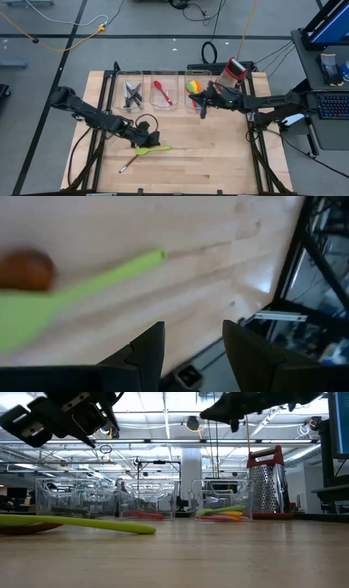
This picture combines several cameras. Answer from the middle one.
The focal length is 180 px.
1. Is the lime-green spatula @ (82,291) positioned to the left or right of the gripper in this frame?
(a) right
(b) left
b
